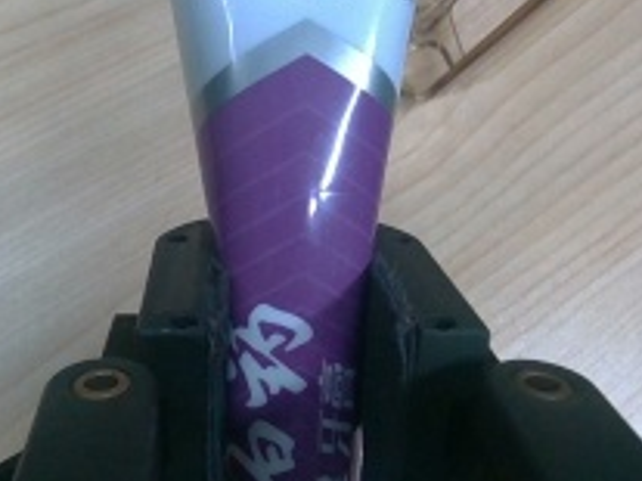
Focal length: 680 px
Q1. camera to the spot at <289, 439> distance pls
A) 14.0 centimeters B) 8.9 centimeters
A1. B

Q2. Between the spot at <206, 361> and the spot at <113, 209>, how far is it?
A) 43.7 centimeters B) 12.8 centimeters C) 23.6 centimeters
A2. B

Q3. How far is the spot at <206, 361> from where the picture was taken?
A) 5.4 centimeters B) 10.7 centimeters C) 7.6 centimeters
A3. C

